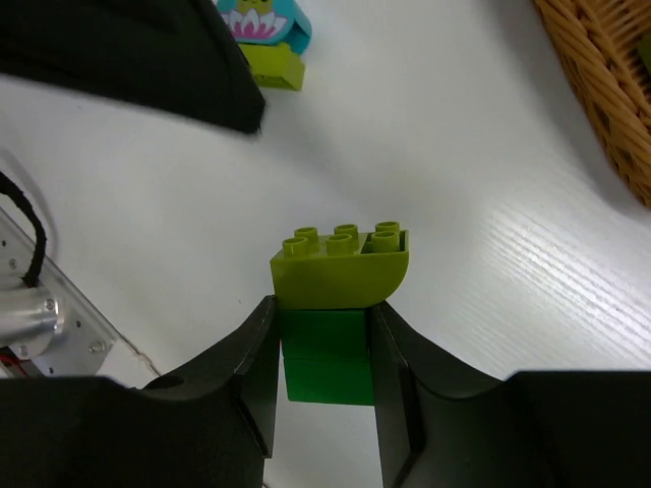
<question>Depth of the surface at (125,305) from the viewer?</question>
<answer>35.5 cm.</answer>
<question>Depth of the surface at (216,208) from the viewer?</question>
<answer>32.1 cm.</answer>
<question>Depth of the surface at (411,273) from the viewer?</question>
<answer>27.5 cm.</answer>
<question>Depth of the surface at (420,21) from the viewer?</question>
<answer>26.6 cm.</answer>
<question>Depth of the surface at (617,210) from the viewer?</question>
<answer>23.5 cm.</answer>
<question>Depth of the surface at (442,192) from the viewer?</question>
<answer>26.6 cm.</answer>
